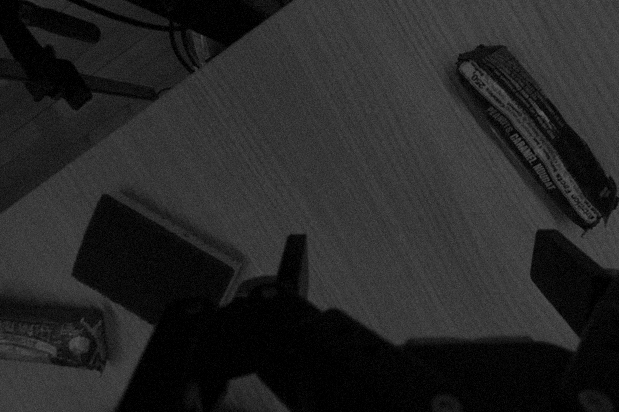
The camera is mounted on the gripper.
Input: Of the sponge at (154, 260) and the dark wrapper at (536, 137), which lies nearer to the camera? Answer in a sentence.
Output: The sponge at (154, 260) and the dark wrapper at (536, 137) differ in depth, and the closer of them is the dark wrapper.
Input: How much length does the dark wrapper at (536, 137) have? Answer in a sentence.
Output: In the real world, the longest dimension of the dark wrapper at (536, 137) is about 0.123 metres.
